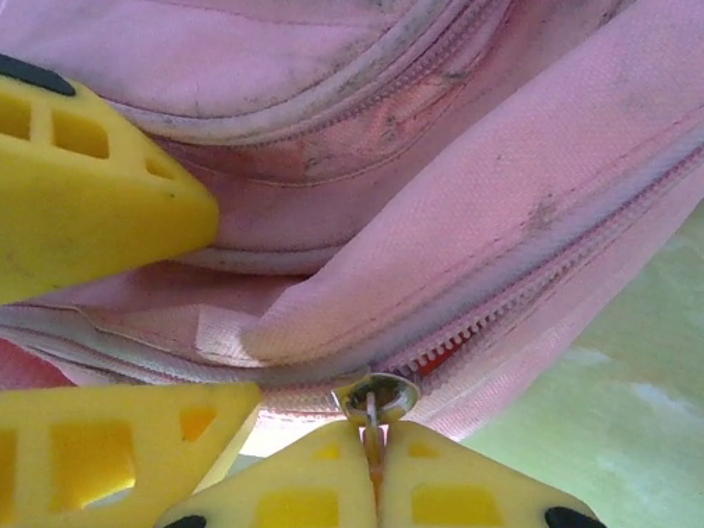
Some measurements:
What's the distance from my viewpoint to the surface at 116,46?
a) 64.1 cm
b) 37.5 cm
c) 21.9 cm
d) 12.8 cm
d)
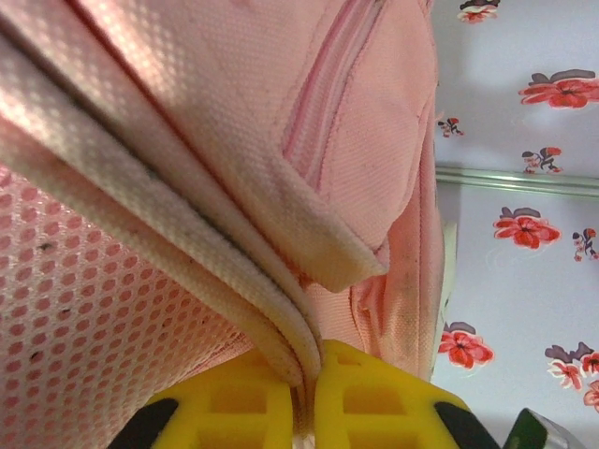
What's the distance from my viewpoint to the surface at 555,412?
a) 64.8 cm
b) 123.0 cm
a)
